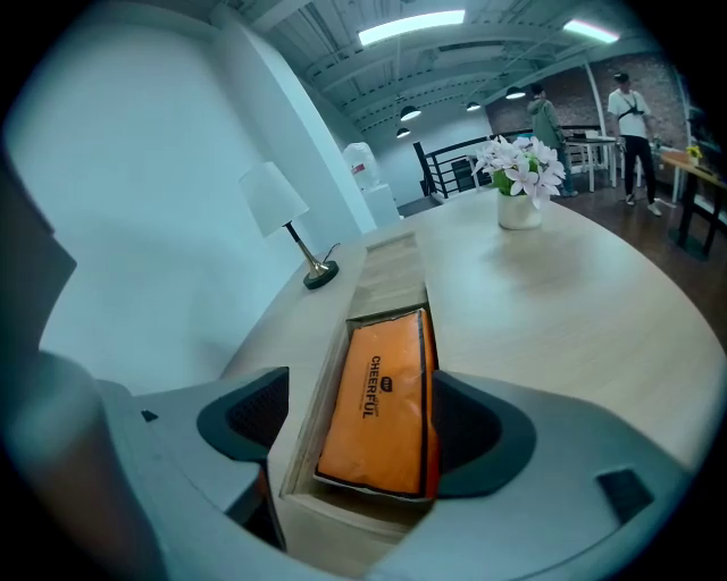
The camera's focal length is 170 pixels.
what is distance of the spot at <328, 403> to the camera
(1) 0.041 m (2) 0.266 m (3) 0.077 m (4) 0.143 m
4

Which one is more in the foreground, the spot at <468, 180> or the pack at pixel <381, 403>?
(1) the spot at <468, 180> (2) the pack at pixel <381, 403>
2

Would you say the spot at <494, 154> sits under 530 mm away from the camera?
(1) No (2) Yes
2

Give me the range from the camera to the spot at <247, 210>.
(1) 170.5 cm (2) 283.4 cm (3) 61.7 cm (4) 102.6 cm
3

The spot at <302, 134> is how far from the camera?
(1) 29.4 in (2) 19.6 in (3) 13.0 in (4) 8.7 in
1

